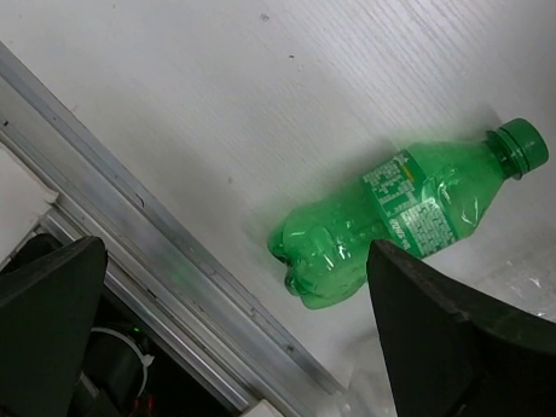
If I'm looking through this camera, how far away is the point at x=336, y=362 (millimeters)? About 345 mm
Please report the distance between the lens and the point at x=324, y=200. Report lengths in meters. About 0.282 m
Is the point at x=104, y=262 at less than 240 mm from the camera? Yes
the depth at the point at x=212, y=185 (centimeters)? About 31.3 cm
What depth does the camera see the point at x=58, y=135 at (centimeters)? About 32.1 cm
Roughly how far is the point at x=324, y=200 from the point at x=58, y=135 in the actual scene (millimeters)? About 190 mm
